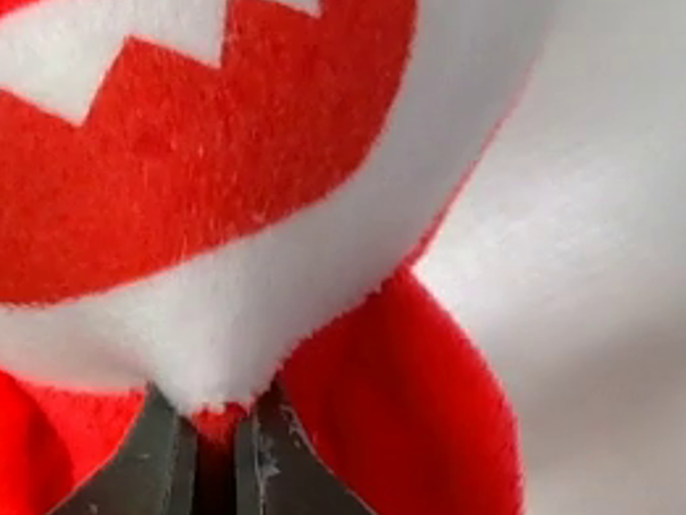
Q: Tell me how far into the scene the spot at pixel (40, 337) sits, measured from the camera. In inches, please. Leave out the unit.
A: 4.9
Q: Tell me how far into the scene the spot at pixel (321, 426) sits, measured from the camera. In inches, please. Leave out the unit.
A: 5.5
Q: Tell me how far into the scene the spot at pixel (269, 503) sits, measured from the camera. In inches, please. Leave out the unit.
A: 3.7
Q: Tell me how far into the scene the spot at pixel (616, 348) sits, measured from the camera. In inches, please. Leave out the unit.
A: 11.9
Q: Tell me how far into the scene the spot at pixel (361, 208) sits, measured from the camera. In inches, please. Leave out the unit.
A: 5.0
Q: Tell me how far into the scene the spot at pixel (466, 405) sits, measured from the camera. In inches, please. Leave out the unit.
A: 5.8
